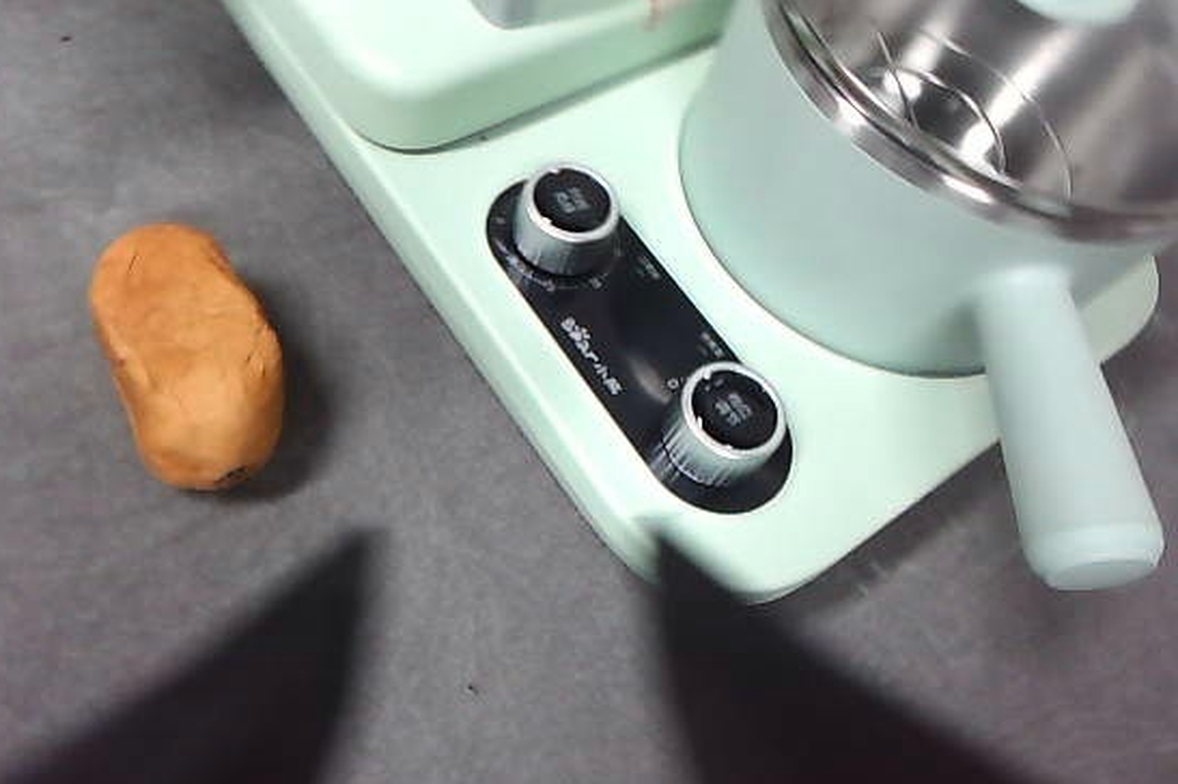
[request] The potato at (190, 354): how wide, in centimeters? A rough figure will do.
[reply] 5
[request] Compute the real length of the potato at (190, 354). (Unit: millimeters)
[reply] 91
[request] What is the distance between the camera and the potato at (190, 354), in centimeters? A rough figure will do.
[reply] 30
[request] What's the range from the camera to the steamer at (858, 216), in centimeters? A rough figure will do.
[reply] 28
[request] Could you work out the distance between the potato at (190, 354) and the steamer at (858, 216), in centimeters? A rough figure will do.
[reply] 20
